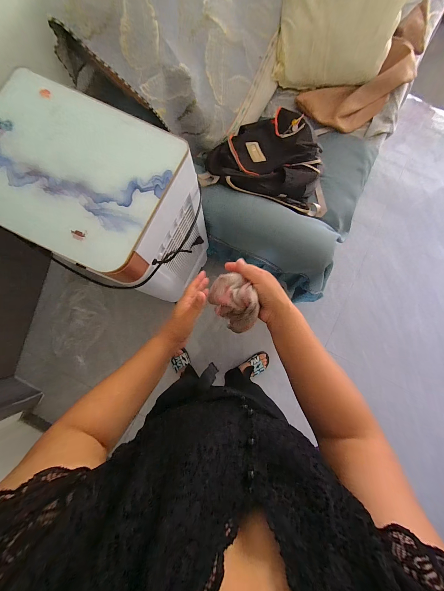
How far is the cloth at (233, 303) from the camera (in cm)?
39.6
